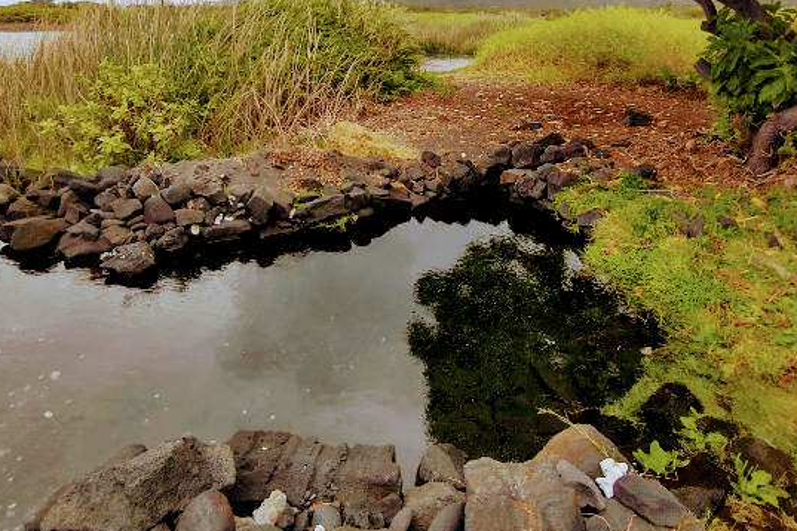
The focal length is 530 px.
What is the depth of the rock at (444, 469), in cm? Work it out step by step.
Endpoints: (416, 472), (463, 471)
Physical size ≈ 23.4 cm
Size in pixels = √((463 − 416)² + (472 − 471)²) = 47 px
Depth = focal length × physical size / size in pixels = 530 × 23.4 / 47 = 263.9 cm
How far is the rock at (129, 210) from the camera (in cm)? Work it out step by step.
Endpoints: (113, 207), (142, 207)
Physical size ≈ 30.1 cm
Size in pixels = 142 − 113 = 29 px
Depth = focal length × physical size / size in pixels = 530 × 30.1 / 29 = 550.1 cm
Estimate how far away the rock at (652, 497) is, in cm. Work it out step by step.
Endpoints: (618, 479), (680, 522)
Physical size ≈ 30.5 cm
Size in pixels = √((680 − 618)² + (522 − 479)²) = 75 px
Depth = focal length × physical size / size in pixels = 530 × 30.5 / 75 = 215.5 cm
